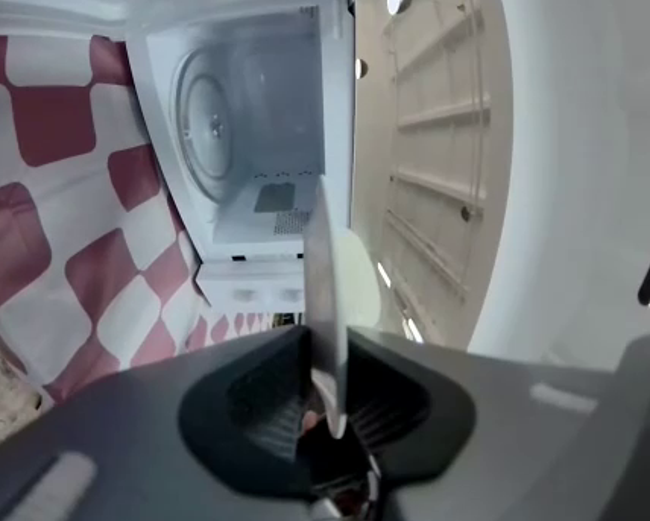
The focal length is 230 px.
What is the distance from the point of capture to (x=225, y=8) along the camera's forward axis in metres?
0.11

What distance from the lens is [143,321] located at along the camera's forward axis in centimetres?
23.1

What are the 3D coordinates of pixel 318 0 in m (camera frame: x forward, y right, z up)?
(0.120, -0.003, 0.223)

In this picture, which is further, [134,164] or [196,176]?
[196,176]

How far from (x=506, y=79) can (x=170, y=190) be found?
172.2 centimetres

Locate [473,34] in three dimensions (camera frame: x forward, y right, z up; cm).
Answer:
(180.2, 206.5, 285.0)

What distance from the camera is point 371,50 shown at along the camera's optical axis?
3.40m

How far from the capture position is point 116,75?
13.6cm

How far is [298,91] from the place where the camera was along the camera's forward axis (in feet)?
1.25

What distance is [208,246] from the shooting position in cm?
32.8

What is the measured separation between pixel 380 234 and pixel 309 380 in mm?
5751

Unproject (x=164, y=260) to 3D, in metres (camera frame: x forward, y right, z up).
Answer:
(0.273, -0.216, -0.008)

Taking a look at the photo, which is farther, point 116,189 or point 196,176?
point 196,176

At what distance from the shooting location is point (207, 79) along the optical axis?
0.25 m

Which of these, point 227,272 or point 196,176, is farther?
point 227,272

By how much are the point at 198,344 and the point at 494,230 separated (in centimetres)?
174.0

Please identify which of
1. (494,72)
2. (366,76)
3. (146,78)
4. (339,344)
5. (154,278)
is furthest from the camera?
(366,76)

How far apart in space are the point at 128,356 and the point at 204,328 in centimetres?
17.6

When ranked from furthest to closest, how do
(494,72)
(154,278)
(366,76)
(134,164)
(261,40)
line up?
(366,76)
(494,72)
(261,40)
(154,278)
(134,164)

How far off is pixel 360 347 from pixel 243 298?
315 mm

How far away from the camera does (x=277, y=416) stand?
0.298 feet

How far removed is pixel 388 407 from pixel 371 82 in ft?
17.69

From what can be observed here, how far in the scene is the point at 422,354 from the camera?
0.08 metres
